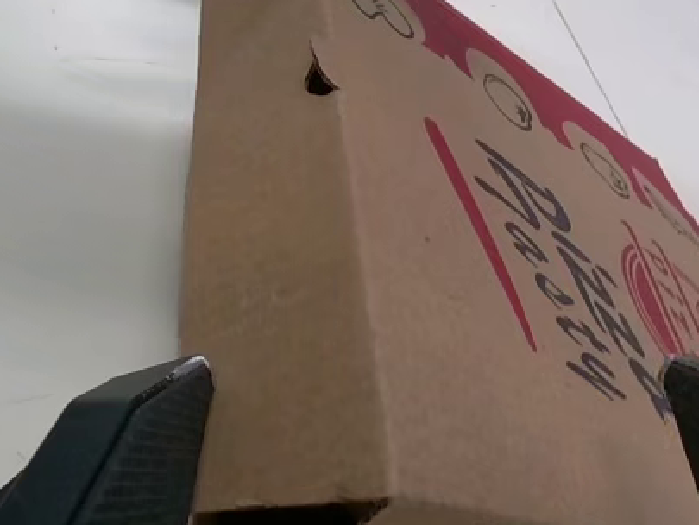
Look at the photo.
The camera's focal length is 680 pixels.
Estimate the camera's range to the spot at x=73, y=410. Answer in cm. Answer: About 7.5 cm
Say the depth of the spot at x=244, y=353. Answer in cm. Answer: About 10.0 cm
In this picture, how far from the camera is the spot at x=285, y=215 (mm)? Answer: About 114 mm
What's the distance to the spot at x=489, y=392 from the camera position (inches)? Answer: About 3.9 in
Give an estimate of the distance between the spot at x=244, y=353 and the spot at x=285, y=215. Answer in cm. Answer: About 2.6 cm
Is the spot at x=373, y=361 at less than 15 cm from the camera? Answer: Yes
